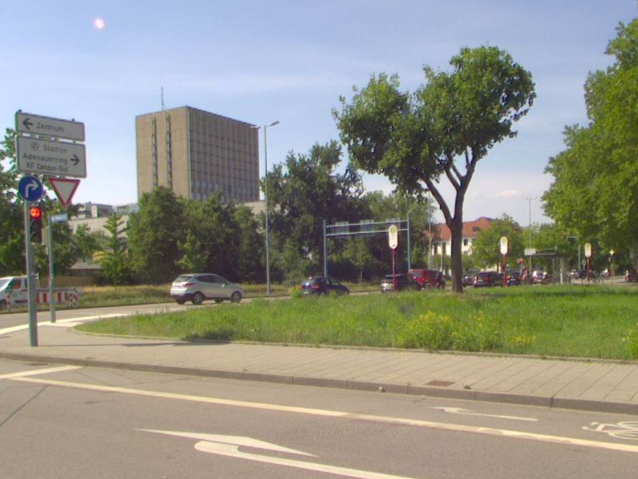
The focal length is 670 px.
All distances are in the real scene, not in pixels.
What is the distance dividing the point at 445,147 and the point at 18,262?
4022 cm

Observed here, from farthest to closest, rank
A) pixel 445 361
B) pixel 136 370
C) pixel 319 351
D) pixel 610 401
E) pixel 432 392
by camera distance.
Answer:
pixel 319 351, pixel 136 370, pixel 445 361, pixel 432 392, pixel 610 401

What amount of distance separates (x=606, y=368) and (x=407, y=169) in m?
18.6

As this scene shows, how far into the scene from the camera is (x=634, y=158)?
134ft

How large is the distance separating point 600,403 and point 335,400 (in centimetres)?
333

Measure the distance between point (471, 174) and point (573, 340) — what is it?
17.1 m

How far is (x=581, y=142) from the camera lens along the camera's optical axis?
153 ft

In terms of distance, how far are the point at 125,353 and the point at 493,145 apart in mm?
21215

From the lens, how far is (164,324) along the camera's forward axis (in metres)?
18.5

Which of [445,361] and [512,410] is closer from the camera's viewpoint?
[512,410]

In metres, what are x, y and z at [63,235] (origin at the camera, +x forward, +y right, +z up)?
(59.54, -22.24, 0.24)

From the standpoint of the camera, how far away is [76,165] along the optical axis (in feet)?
54.6

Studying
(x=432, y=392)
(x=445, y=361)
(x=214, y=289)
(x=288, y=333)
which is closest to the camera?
(x=432, y=392)

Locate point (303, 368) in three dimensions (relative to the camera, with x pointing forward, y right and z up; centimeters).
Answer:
(1115, -25, -207)

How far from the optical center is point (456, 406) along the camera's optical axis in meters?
8.37

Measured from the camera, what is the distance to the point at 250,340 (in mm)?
14942

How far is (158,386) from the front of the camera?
10321 millimetres

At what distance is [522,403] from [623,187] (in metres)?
38.2

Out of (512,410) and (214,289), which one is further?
(214,289)

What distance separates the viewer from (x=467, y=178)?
29.3 meters

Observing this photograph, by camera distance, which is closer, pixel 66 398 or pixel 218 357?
pixel 66 398

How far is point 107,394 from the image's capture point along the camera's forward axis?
9630 mm

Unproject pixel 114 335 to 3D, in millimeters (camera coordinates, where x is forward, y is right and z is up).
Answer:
(17253, -5228, -2357)
